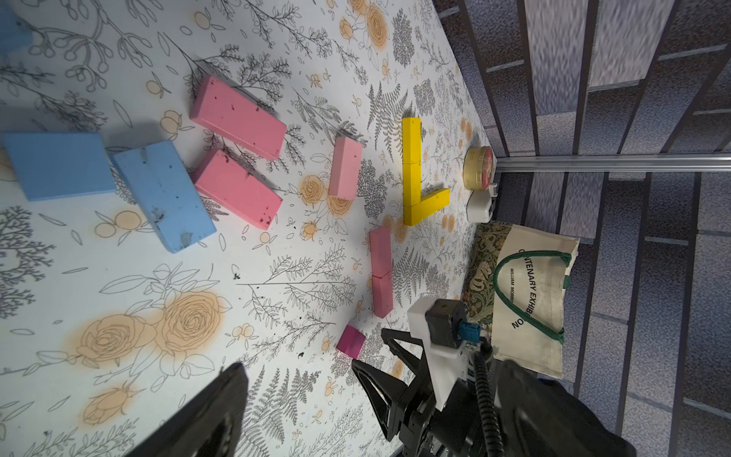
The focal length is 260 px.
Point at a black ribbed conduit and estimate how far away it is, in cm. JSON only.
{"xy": [491, 427], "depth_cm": 12.7}
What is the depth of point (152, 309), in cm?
16.7
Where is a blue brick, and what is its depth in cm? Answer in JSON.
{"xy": [150, 167], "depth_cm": 14.7}
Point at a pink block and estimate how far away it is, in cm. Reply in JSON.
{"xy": [224, 111], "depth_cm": 17.3}
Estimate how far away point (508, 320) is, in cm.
61.6
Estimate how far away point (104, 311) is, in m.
0.149
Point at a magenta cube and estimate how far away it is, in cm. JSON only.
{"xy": [351, 341], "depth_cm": 32.0}
